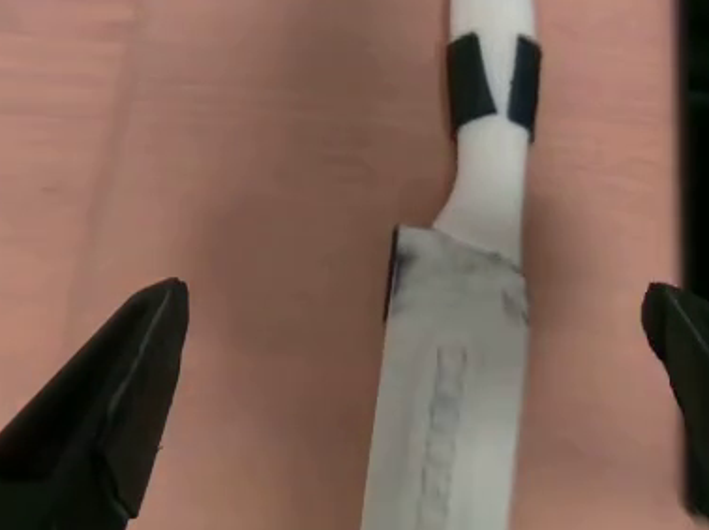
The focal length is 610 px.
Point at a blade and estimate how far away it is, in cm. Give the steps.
Location: (454, 446)
Endpoints: (373, 430), (515, 446)
Apparent span = √((515 − 373)² + (446 − 430)²) = 143 px
Actual span ≈ 4.6 cm
Depth = focal length × actual span ÷ apparent span = 610 × 4.6 ÷ 143 = 19.6 cm
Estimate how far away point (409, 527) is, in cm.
18.6
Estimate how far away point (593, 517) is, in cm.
19.8
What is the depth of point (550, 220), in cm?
22.6
